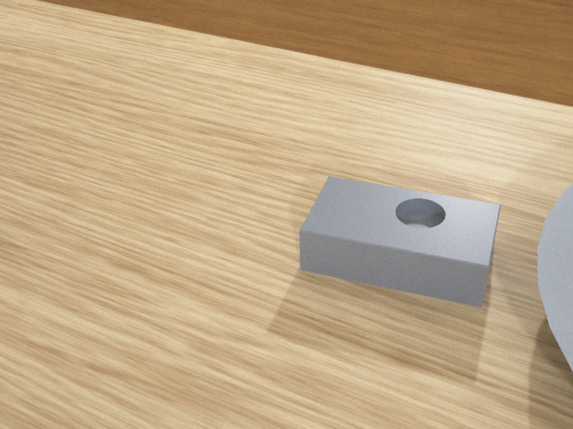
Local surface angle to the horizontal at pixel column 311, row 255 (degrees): 90 deg
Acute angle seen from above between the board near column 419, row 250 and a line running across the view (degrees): 20 deg
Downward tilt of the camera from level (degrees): 37 deg
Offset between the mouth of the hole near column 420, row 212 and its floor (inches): 0.2 in
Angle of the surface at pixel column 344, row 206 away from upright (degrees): 90 deg
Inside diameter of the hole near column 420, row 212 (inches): 0.7 in
